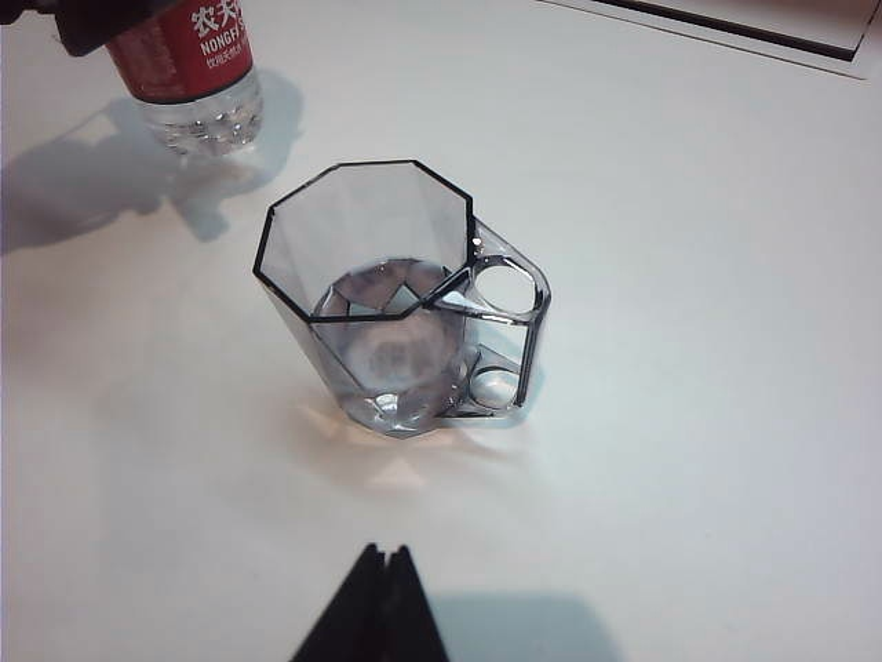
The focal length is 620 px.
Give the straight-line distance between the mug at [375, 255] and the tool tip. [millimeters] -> 194 mm
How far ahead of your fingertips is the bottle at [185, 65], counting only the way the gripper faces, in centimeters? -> 26.4 cm
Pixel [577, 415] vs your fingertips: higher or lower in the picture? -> higher
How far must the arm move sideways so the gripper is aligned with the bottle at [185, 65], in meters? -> 0.125 m to the left
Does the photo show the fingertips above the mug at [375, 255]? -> no
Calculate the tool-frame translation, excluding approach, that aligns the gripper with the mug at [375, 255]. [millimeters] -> 27 mm to the left, 35 mm down
